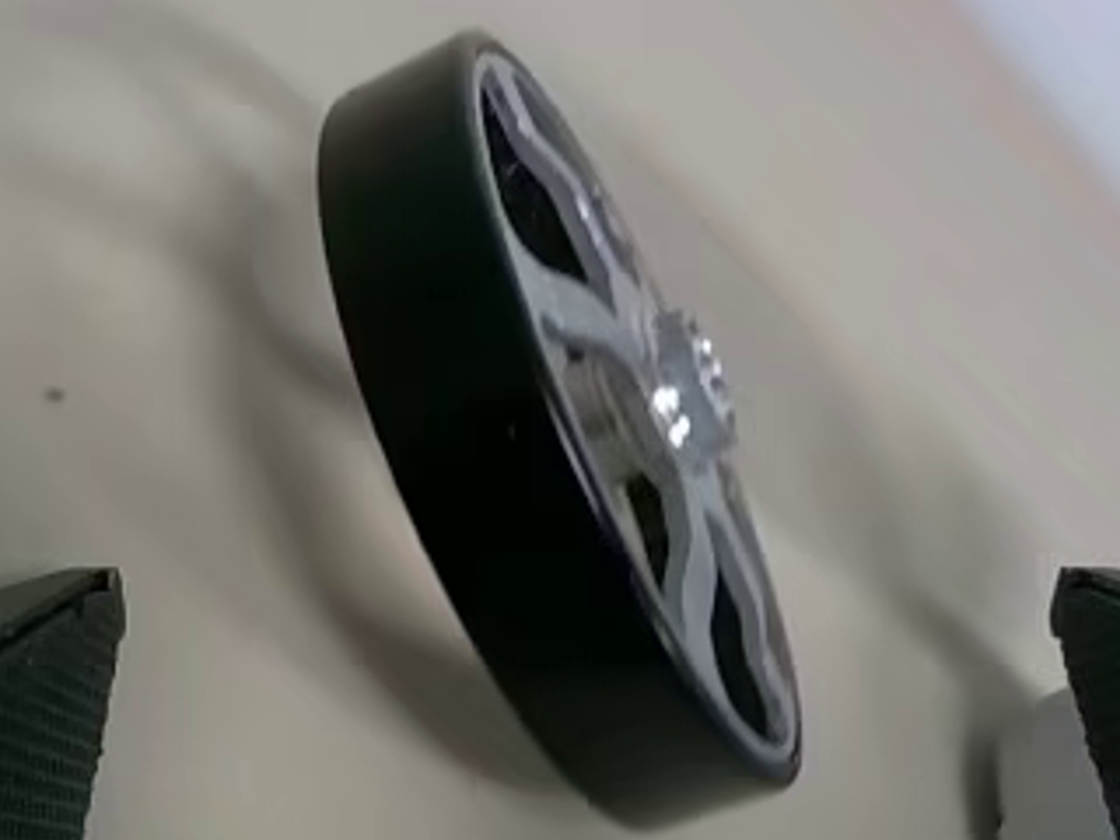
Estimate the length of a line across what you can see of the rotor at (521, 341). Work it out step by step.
Actual size ≈ 7.3 cm
Edge pixels: (402, 68), (724, 805)
Apparent size = √((724 − 402)² + (805 − 68)²) = 804 px
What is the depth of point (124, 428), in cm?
12.5
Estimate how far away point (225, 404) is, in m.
0.137
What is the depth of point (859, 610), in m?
0.229
